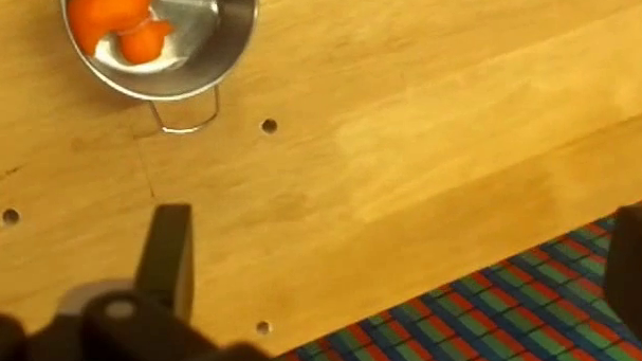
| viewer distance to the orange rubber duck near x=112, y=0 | 359 millimetres |
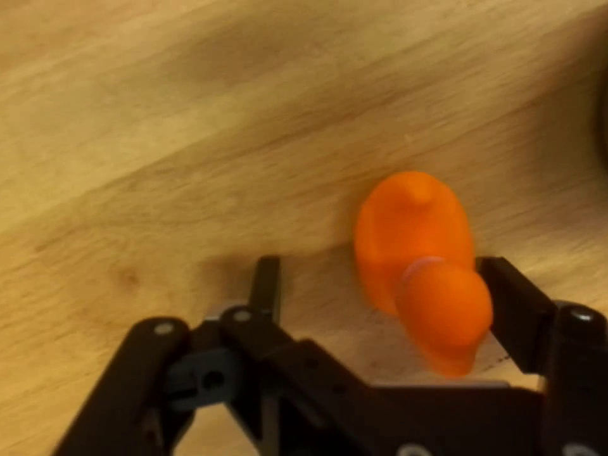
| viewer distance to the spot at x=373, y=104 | 143 millimetres |
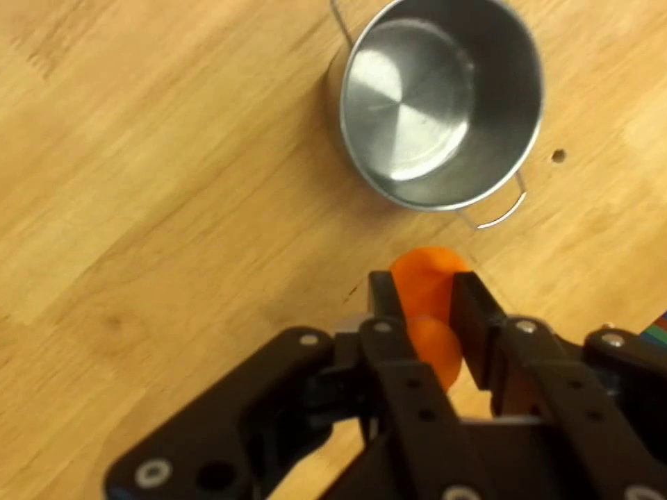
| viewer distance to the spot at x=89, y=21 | 248 millimetres |
